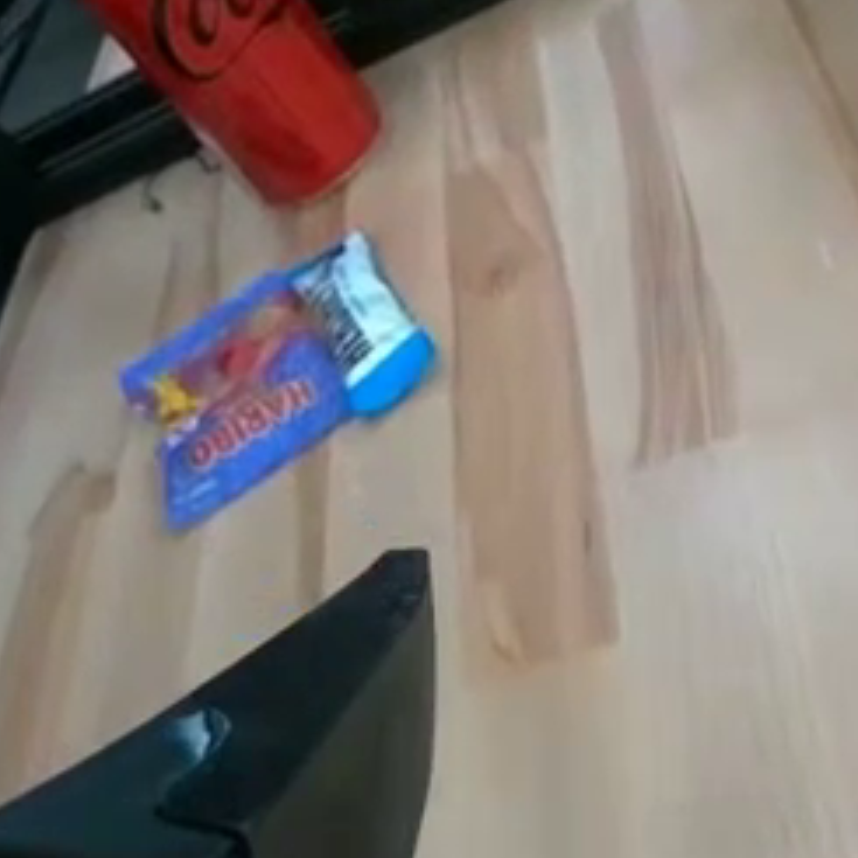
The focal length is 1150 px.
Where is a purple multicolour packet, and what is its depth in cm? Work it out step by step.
Pixel: (243, 386)
Edge pixels: (162, 443), (324, 339)
Size in pixels = sqrt((324 - 162)**2 + (443 - 339)**2) = 193 px
Real size ~ 6.9 cm
Depth = focal length * real size / size in pixels = 1150 * 6.9 / 193 = 41.1 cm
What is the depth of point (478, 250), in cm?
39.3
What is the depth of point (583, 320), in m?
0.348
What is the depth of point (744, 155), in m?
0.364
